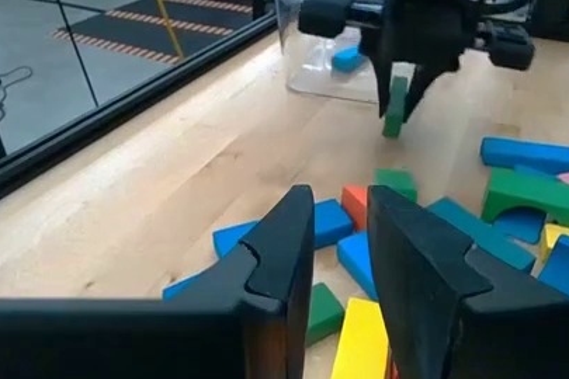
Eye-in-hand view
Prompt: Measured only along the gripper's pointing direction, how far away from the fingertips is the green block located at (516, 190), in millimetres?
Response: 181mm

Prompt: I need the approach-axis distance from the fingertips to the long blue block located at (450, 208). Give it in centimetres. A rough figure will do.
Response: 18cm

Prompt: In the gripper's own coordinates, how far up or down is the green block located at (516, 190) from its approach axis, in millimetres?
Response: down 86mm

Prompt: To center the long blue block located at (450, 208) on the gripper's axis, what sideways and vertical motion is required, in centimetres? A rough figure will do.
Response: right 10cm / down 10cm

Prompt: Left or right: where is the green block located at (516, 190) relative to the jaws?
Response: right

